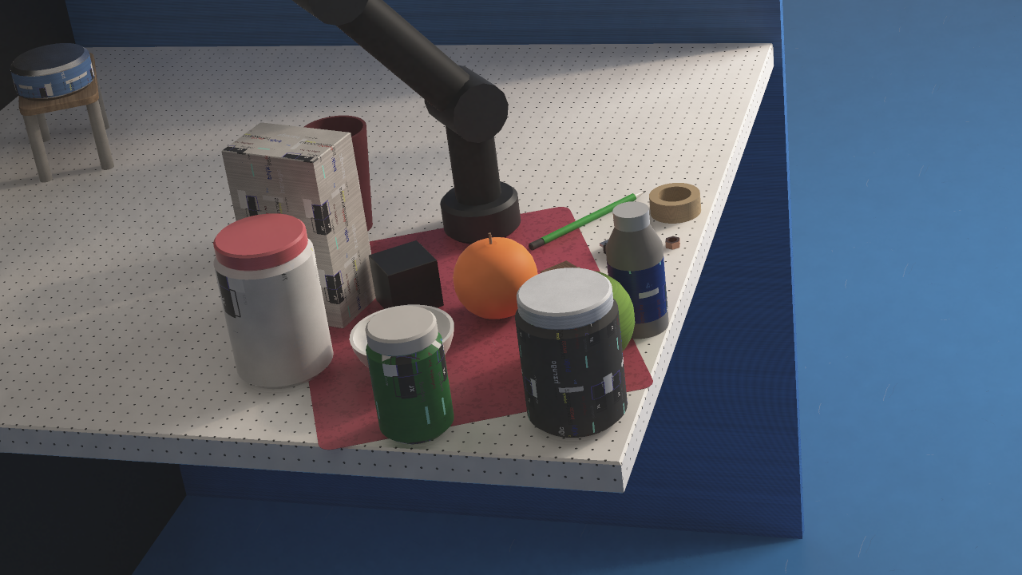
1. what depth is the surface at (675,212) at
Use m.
Its depth is about 1.69 m.
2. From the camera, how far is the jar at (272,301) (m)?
About 1.47 m.
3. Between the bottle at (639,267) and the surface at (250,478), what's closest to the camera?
The nearer one is the bottle at (639,267).
